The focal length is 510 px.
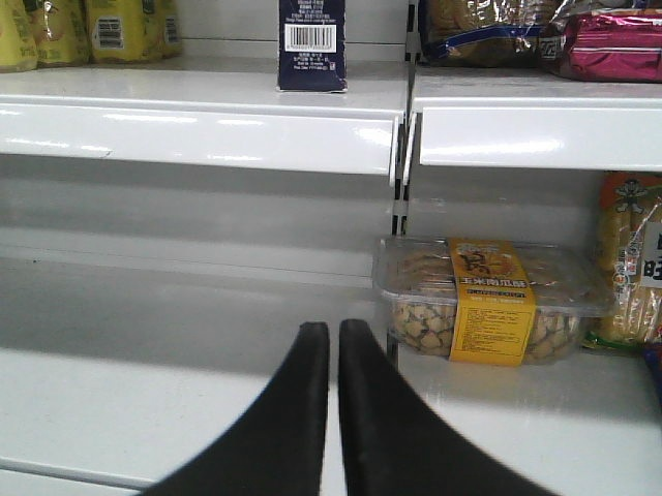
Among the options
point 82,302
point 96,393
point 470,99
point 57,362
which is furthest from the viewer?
point 82,302

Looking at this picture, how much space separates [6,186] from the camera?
29.10 inches

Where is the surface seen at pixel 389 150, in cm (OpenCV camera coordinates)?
(3.0, -4.2, 26.5)

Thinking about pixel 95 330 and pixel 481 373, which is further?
pixel 95 330

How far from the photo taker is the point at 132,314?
642 millimetres

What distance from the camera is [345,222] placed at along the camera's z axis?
670mm

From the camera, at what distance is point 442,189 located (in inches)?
24.93

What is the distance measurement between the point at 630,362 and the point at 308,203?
41.0 cm

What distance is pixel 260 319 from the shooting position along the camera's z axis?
0.632 metres

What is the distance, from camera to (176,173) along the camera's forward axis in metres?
0.684

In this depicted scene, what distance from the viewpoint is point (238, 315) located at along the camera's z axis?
639 millimetres

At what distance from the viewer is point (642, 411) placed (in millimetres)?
485

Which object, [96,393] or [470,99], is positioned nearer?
[470,99]

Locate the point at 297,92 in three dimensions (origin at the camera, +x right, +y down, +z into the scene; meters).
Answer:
(-0.021, -0.089, 0.327)

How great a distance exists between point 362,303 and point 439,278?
0.509 ft

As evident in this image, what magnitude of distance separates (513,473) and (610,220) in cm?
57.9

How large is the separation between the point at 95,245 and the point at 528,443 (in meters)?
0.618

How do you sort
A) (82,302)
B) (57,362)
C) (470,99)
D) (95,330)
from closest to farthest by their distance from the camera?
(470,99), (57,362), (95,330), (82,302)

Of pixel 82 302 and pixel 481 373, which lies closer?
pixel 481 373

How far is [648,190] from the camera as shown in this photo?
21.72 inches

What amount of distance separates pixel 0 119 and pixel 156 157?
0.096m

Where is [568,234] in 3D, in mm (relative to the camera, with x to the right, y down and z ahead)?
(289, 3, 626)

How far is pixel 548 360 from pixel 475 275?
0.116 meters
